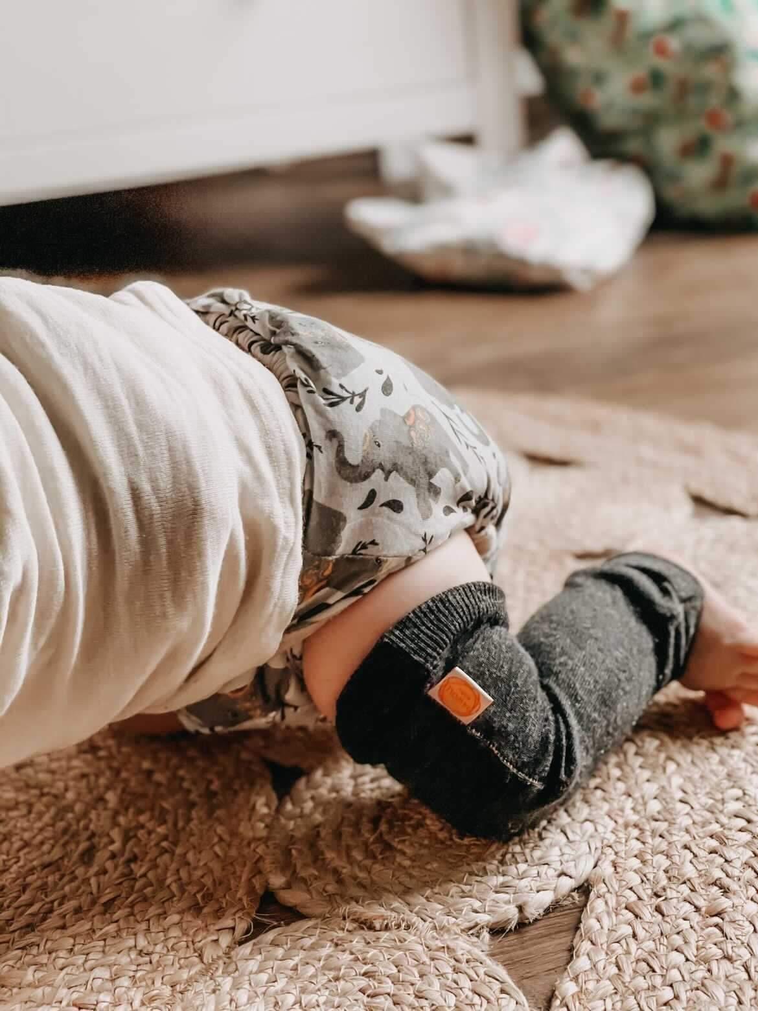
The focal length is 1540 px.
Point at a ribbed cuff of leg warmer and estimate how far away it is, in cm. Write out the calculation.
Location: (411, 669)
Edge pixels: (344, 748), (484, 582)
Size in pixels = √((484 - 344)² + (748 - 582)²) = 217 px
Physical size ≈ 11.4 cm
Depth = focal length × physical size / size in pixels = 1540 × 11.4 / 217 = 80.9 cm
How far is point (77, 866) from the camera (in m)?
0.879
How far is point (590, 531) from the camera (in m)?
1.149
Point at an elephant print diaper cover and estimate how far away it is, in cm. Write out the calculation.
Location: (356, 480)
Edge pixels: (317, 720), (374, 344)
Size in pixels = √((374 - 317)² + (720 - 344)²) = 380 px
Physical size ≈ 20.2 cm
Depth = focal length × physical size / size in pixels = 1540 × 20.2 / 380 = 81.9 cm
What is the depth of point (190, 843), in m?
0.886
